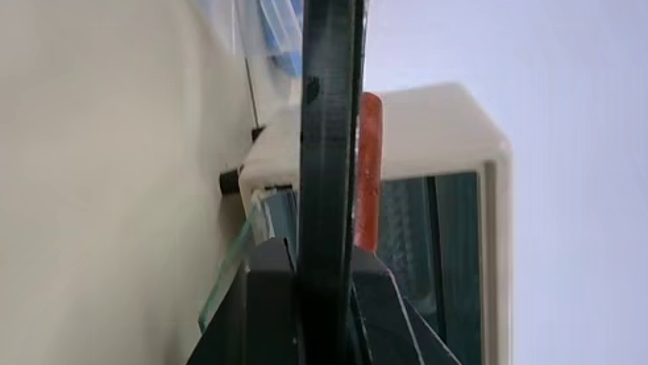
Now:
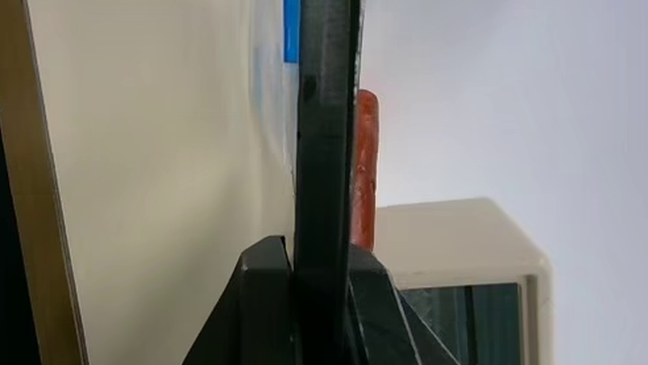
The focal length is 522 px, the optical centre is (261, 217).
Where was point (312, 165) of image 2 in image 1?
on the gripper
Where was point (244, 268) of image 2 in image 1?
on the gripper
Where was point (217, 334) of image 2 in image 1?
on the gripper
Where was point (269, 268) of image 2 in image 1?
on the gripper
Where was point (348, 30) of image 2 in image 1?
on the gripper
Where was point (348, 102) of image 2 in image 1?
on the gripper
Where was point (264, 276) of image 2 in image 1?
on the gripper
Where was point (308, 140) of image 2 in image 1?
on the gripper
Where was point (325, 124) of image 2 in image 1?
on the gripper
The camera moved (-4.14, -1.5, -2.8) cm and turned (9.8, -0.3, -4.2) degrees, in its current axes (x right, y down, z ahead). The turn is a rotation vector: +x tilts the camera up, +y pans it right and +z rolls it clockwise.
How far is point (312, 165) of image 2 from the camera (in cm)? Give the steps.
Same point in image 1: it moves with the camera, so can't triangulate
Depth by eye ≈ 6.2 cm
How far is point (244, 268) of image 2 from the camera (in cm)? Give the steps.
Same point in image 1: it moves with the camera, so can't triangulate
Depth by eye ≈ 7.7 cm
